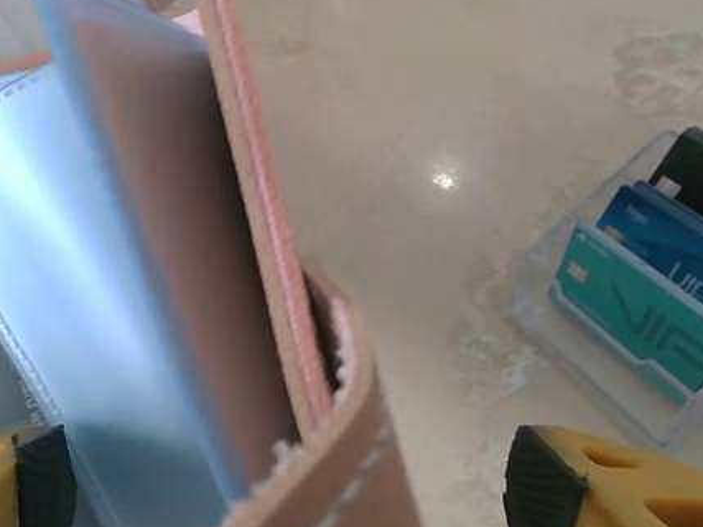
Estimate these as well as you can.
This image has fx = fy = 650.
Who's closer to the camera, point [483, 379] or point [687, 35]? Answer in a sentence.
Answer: Pretty sure it's point [483, 379].
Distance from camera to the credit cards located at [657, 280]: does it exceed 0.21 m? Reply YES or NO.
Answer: YES.
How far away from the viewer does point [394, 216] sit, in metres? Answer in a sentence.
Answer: Its depth is about 0.447 m.
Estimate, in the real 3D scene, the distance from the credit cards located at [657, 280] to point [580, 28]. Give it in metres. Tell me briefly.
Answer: About 0.267 m, straight-line.
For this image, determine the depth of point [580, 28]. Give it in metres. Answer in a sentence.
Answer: It's roughly 0.505 m from the lens.
